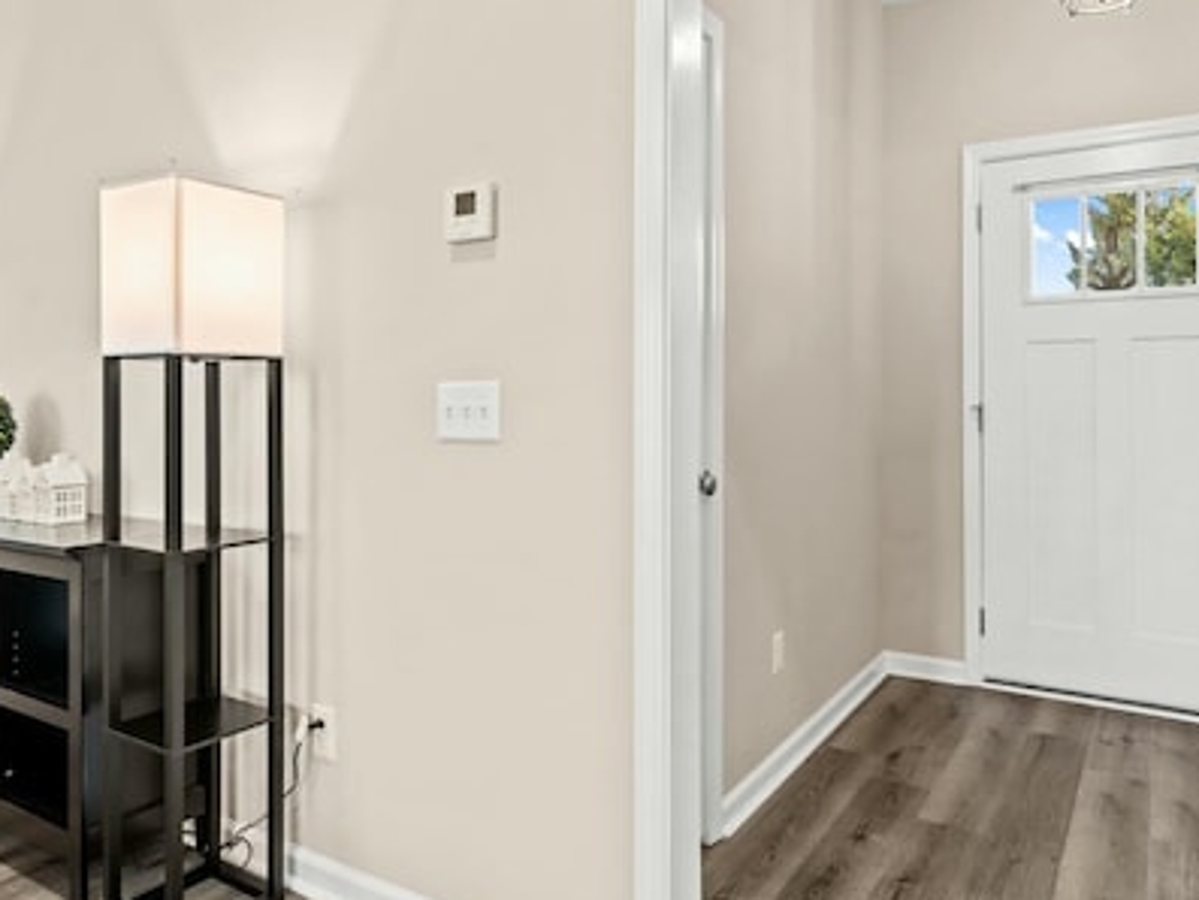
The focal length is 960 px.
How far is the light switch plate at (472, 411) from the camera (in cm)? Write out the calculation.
Edge pixels: (435, 411), (500, 411)
Actual size ≈ 13.1 cm
Size in pixels = 500 - 435 = 65 px
Distance = focal length * actual size / size in pixels = 960 * 13.1 / 65 = 193.5 cm
